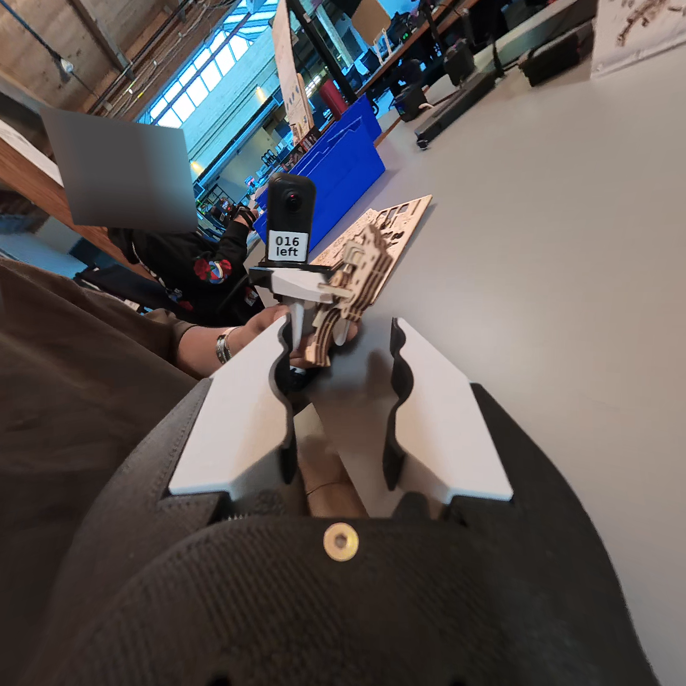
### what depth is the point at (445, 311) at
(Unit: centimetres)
22.9 centimetres

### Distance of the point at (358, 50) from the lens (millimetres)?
4726 millimetres

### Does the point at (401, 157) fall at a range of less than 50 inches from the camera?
Yep

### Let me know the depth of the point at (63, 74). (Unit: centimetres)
367.6 centimetres

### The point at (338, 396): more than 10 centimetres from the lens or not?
Yep

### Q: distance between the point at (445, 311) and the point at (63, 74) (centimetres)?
607.0 centimetres

